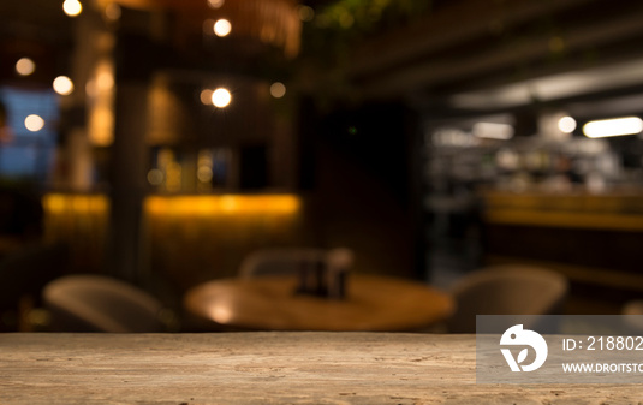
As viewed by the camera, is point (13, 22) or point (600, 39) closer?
point (600, 39)

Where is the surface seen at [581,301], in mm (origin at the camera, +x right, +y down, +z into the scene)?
(2743, 1041, 5206)

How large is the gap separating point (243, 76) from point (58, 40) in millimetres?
3767

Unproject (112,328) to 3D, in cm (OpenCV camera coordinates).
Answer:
(-87, 53, 189)

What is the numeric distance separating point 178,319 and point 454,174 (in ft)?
23.9

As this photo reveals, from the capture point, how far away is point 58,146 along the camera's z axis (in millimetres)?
8249

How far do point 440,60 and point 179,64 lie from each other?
9.17ft

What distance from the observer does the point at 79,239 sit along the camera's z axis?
5009mm

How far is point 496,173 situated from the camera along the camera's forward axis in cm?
1028

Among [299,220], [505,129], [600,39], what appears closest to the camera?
[600,39]

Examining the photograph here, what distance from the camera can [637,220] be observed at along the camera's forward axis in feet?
15.8

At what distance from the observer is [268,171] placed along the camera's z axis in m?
6.69

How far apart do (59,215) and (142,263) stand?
132cm

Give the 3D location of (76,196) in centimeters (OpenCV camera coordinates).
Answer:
(-277, -7, 504)

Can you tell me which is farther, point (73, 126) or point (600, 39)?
point (73, 126)

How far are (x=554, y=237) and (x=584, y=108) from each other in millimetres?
3848

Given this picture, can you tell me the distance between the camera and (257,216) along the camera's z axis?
5574 mm

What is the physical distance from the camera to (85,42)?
6579 millimetres

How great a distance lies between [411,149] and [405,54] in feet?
7.09

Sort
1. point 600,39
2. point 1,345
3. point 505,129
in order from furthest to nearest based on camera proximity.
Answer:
point 505,129 > point 600,39 > point 1,345

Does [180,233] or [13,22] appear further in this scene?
[13,22]

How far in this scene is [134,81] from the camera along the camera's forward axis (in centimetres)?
468

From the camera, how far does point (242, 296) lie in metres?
2.25
